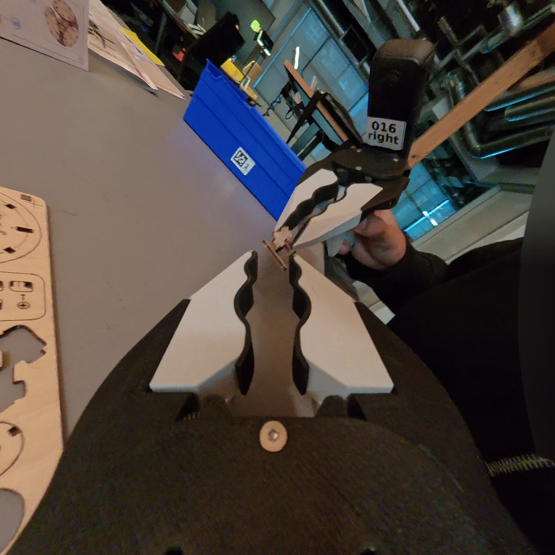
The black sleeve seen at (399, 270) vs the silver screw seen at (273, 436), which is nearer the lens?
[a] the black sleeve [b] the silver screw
b
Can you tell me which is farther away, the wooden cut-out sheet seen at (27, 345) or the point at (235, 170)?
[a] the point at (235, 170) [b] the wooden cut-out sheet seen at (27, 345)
a
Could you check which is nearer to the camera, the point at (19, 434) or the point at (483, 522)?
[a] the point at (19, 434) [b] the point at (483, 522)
b
